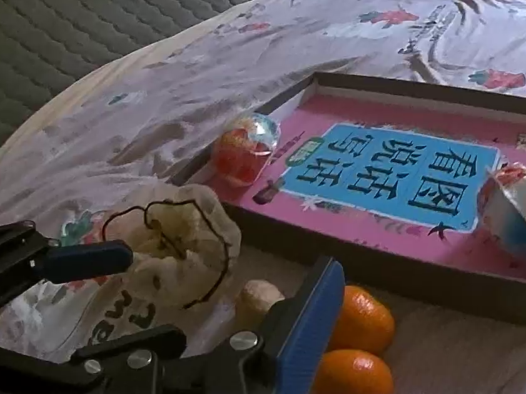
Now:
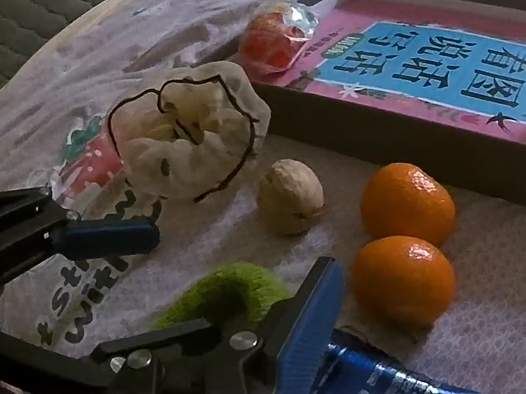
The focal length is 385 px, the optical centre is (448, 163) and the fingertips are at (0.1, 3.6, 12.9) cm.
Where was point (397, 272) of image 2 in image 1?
[347, 377]
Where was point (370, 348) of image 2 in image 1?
out of view
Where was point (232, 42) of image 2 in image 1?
[205, 150]
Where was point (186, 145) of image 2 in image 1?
[173, 261]
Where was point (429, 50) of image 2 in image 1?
[382, 157]
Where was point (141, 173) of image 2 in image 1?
[136, 283]
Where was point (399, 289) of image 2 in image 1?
[349, 389]
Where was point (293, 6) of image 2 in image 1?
[256, 120]
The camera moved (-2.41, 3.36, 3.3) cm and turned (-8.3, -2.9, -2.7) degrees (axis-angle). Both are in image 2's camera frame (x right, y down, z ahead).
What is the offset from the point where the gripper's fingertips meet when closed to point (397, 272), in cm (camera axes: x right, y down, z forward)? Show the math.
Same point in image 1: (347, 377)
Lens distortion: too large to triangulate
Estimated depth ≈ 12.7 cm
Right of the camera = (x − centre x) × depth / focal length = (397 − 448) × 12.7 / 385 = -1.7 cm
Down from the camera = (y − centre y) × depth / focal length = (272 − 163) × 12.7 / 385 = 3.6 cm
From the fingertips = (right, down, depth) − fingertips = (-1.7, 3.6, 12.7) − (0.1, 3.6, 12.9) = (-1.8, 0.0, -0.2) cm
Between the fingers? yes
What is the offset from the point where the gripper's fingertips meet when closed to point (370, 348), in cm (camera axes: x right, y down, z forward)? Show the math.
Same point in image 1: out of view, so can't triangulate
Estimated depth ≈ 12.7 cm
Right of the camera ≈ -2.8 cm
Down from the camera ≈ 6.8 cm
From the fingertips = (right, down, depth) − fingertips = (-2.8, 6.8, 12.7) − (0.1, 3.6, 12.9) = (-2.9, 3.2, -0.2) cm
Between the fingers? no
